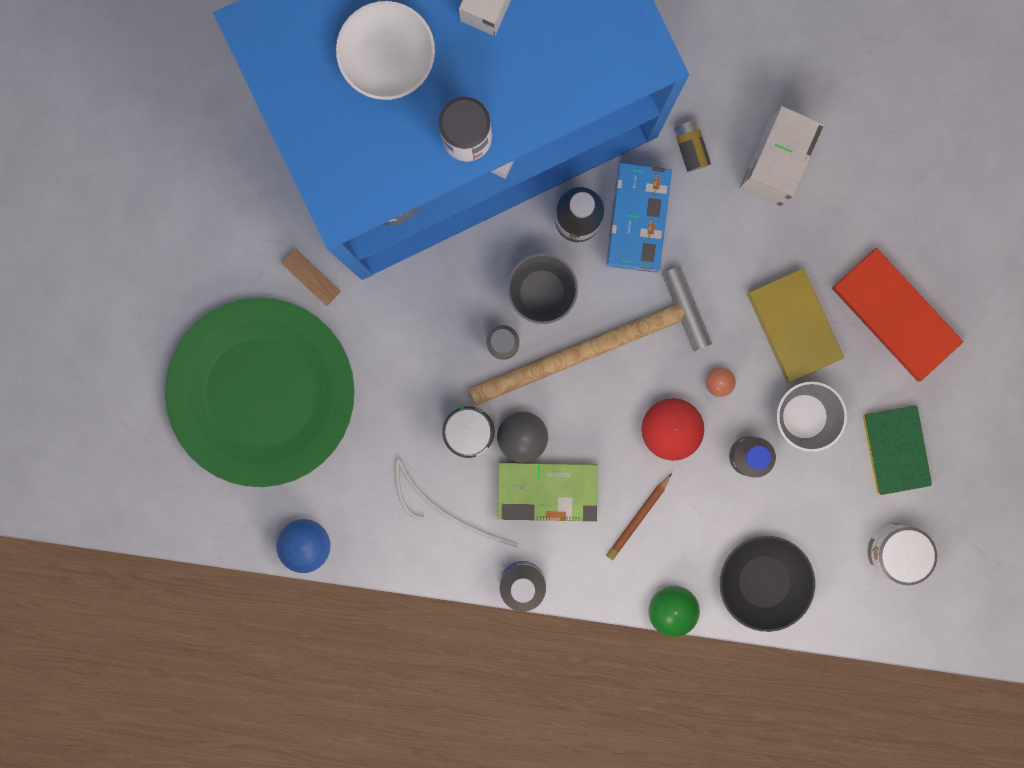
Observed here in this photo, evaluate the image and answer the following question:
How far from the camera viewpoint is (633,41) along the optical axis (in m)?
2.652

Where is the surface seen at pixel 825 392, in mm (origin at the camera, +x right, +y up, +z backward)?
(403, -11, -3191)

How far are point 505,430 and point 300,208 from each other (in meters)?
0.400

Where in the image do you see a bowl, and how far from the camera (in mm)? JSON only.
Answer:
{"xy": [385, 50], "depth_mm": 2648}

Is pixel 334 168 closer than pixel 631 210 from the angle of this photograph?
Yes

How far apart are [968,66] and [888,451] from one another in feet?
1.694

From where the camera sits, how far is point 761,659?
4066 mm

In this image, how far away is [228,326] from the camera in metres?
3.238

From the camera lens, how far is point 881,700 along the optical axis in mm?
4065

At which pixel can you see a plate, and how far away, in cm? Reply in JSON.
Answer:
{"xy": [259, 392], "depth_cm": 324.5}

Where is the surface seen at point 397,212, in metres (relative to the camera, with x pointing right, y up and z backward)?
(-0.122, 0.183, -2.650)

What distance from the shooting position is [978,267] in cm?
325.0

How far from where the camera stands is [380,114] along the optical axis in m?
2.651

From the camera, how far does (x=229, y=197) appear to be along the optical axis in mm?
3253

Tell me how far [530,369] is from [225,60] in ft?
1.870

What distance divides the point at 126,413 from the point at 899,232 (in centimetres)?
103.9

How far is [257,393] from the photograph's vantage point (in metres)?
3.245

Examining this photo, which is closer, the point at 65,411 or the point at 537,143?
the point at 537,143
